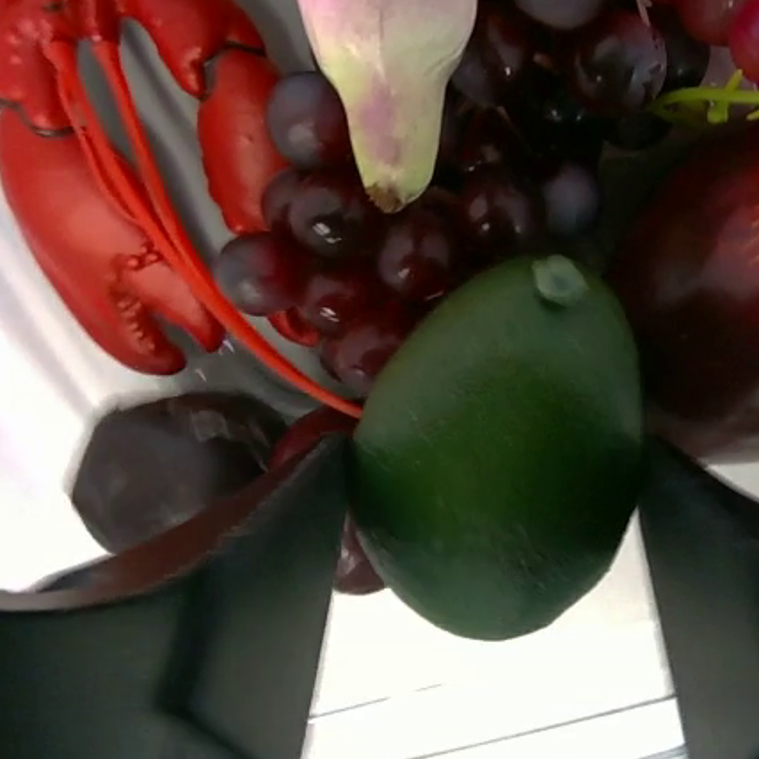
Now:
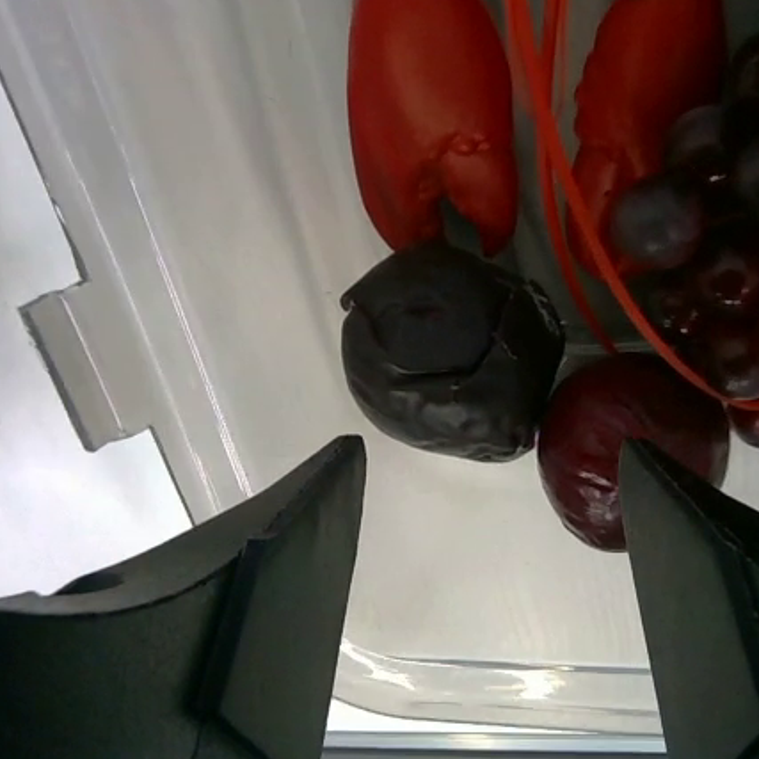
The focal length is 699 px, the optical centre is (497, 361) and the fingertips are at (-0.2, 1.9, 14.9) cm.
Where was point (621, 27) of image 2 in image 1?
[209, 129]
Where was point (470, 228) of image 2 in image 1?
[184, 331]
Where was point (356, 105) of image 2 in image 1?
[39, 253]
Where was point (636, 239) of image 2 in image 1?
[232, 292]
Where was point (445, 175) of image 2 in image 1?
[134, 290]
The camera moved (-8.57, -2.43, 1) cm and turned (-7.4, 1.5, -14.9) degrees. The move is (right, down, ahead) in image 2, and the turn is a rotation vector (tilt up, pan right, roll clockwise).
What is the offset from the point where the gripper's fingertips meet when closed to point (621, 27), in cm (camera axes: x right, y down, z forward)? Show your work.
In image 1: (209, 129)
Lens distortion: small
Corrected for the turn = (209, 129) rotated by (7.4, -1.5, 14.9) degrees = (256, -54)
Parallax in x = 256 − 621 = -365 px
Pixels from centre = 256 − 497 = -241 px
Depth = (focal length × move right − pixels from centre × move ahead) / parallax = (699 × (-8.57) − (-241) × 1) / (-365) = (-5990.43 − (-241)) / (-365) = -5749.43 / (-365) = 15.8 cm
Right of the camera = (x − centre x) × depth / focal length = (621 − 497) × 15.8 / 699 = 2.8 cm
Down from the camera = (y − centre y) × depth / focal length = (27 − 361) × 15.8 / 699 = -7.5 cm
Offset = (right, down, depth) − fingertips = (2.8, -7.5, 15.8) − (-0.2, 1.9, 14.9) = (3.0, -9.4, 0.9) cm
Is that point where the fingertips would close? no
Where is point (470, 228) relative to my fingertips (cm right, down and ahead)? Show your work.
In image 1: (184, 331)
Lens distortion: small
Corrected for the turn = (184, 331) rotated by (7.4, -1.5, 14.9) degrees = (186, 154)
Parallax in x = 186 − 470 = -284 px
Pixels from centre = 186 − 497 = -311 px
Depth = (focal length × move right − pixels from centre × move ahead) / parallax = (699 × (-8.57) − (-311) × 1) / (-284) = (-5990.43 − (-311)) / (-284) = -5679.43 / (-284) = 20.0 cm
Right of the camera = (x − centre x) × depth / focal length = (470 − 497) × 20.0 / 699 = -0.8 cm
Down from the camera = (y − centre y) × depth / focal length = (228 − 361) × 20.0 / 699 = -3.8 cm
Offset = (right, down, depth) − fingertips = (-0.8, -3.8, 20.0) − (-0.2, 1.9, 14.9) = (-0.6, -5.7, 5.1) cm
Is that point where the fingertips would close? no
